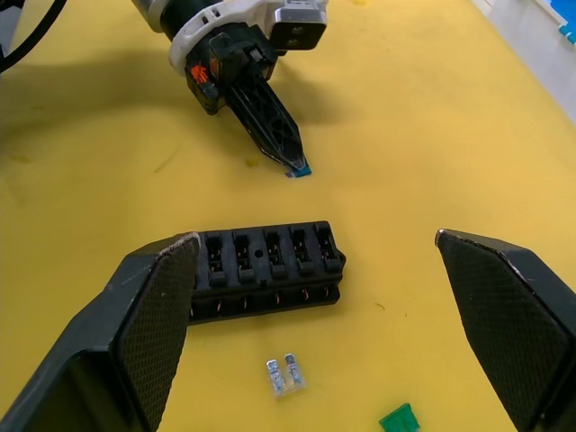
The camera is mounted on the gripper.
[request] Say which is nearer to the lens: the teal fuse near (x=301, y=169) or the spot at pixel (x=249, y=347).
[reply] spot at pixel (x=249, y=347)
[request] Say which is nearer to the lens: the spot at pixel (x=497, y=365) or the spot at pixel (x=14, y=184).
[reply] spot at pixel (x=497, y=365)
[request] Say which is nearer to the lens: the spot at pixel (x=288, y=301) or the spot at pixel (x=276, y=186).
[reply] spot at pixel (x=288, y=301)
